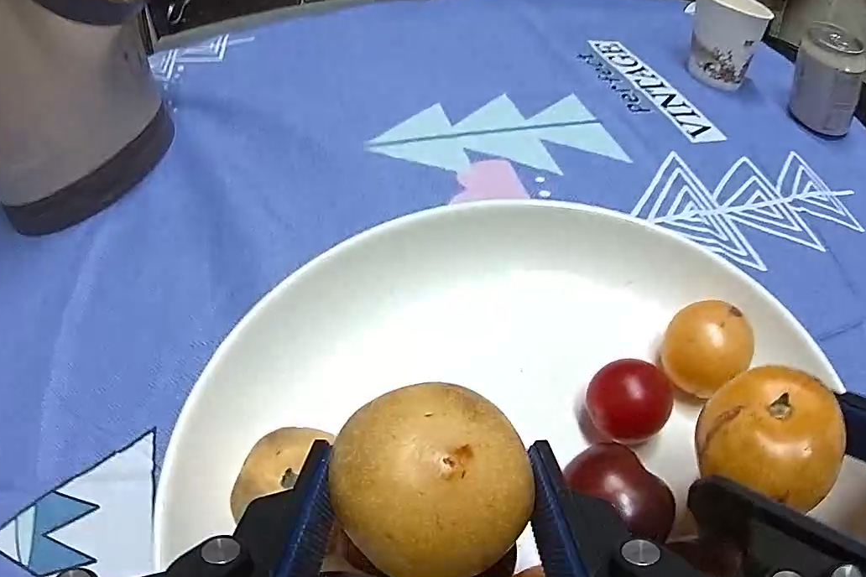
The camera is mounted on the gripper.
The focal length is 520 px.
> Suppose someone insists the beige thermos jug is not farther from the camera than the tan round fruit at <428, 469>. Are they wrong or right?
wrong
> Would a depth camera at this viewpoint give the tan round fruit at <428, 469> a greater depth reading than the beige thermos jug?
no
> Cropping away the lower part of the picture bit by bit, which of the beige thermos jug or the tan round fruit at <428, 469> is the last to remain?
the beige thermos jug
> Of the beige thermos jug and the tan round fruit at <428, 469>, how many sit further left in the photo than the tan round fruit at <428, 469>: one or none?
one
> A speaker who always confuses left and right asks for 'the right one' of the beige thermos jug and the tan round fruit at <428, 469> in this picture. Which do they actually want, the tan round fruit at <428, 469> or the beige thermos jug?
the beige thermos jug
